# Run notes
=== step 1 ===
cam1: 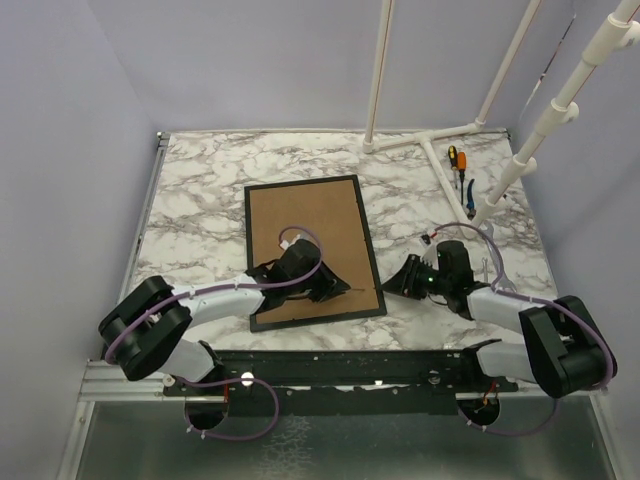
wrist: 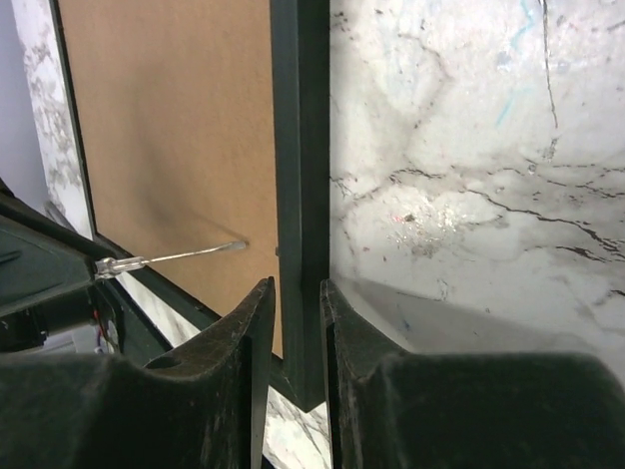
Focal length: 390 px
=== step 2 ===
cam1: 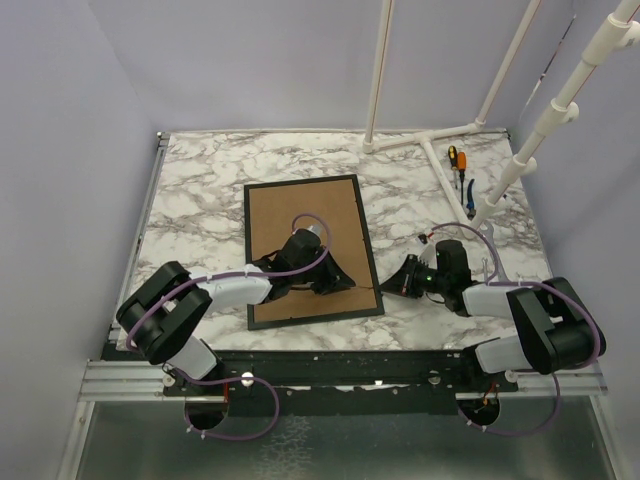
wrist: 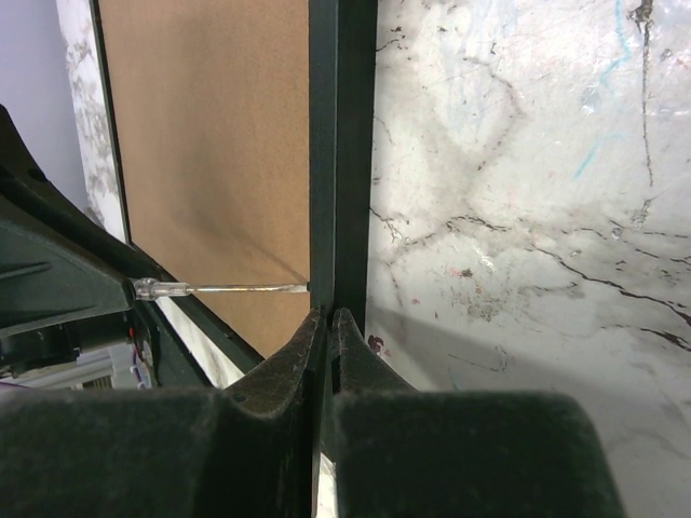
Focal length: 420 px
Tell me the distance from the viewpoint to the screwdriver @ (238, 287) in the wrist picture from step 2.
About 19.3 cm.
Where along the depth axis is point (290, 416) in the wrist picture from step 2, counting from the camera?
About 5.8 cm.
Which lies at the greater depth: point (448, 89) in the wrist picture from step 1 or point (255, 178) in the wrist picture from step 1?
Point (255, 178) in the wrist picture from step 1.
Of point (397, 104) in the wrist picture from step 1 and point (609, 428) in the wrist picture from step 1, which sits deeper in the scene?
Point (397, 104) in the wrist picture from step 1.
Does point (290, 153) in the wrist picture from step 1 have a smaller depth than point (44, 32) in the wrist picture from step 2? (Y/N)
Y.
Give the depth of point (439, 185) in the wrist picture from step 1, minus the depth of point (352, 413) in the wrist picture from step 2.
8.5 cm.
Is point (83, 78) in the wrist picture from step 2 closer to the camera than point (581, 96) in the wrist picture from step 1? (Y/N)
N.
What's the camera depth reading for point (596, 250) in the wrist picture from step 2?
About 9.1 cm.
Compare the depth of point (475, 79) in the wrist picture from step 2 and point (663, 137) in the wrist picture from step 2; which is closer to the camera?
Point (663, 137) in the wrist picture from step 2.
